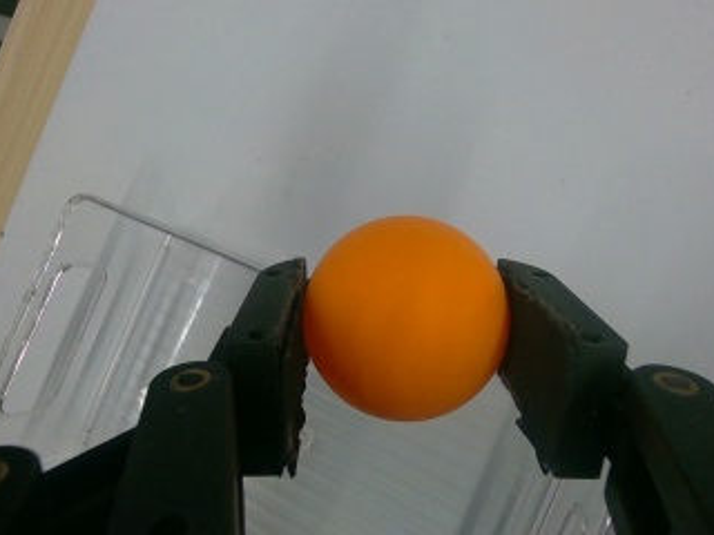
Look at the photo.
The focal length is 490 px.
Input: Give a pixel on an orange ball, and its distance along the optical axis in centimeters.
Output: 404,319, 7 centimetres
Input: Let me know the depth of the point at 703,498. Report lengths in centimeters. No need to be exact.
Output: about 5 centimetres
Input: Where in the image can you see the box?
Output: 97,324
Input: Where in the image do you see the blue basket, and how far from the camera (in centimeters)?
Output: no blue basket in this image
Input: the depth at the point at 246,244? Report lengths in centimeters. No need to be exact.
Output: about 29 centimetres
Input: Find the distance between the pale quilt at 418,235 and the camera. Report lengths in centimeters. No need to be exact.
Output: not visible
